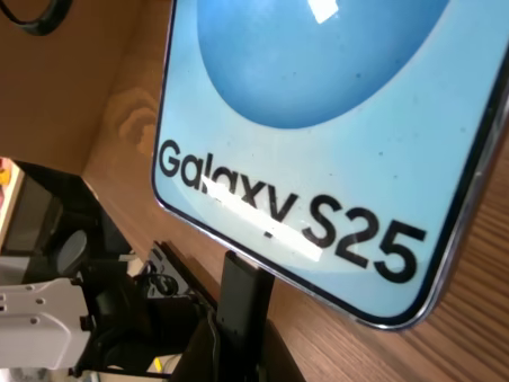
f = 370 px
Relative to the gripper, the phone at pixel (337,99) is on the right.
From the hand camera's perspective, the phone is offset from the gripper centerline by 0.062 meters up.
